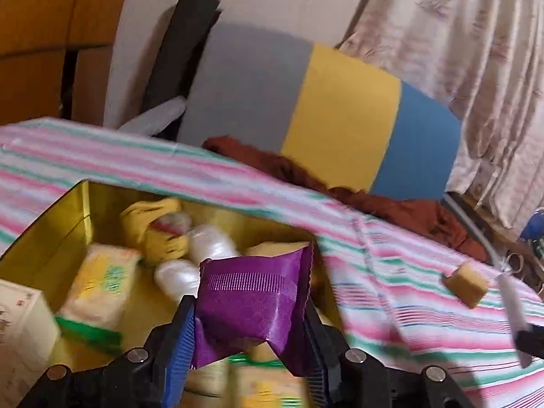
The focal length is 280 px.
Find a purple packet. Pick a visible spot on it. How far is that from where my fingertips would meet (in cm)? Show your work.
Where the fingertips would meet: at (245, 300), depth ~ 13.1 cm
Purple packet: at (250, 300), depth ~ 10.0 cm
Ahead = object depth - fingertip depth = 10.0 - 13.1 = -3.1 cm
Right of the fingertips ~ 0.2 cm
Down from the fingertips ~ -0.8 cm
Straight-line distance = sqrt(ahead**2 + right**2 + down**2) = sqrt((-3.1)**2 + 0.2**2 + (-0.8)**2) = 3.2 cm
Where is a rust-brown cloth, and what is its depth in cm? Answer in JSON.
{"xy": [427, 218], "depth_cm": 62.3}
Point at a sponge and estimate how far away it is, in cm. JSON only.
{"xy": [469, 286], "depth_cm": 34.5}
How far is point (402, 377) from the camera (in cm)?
6.5
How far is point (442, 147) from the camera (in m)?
0.900
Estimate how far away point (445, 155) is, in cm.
91.1
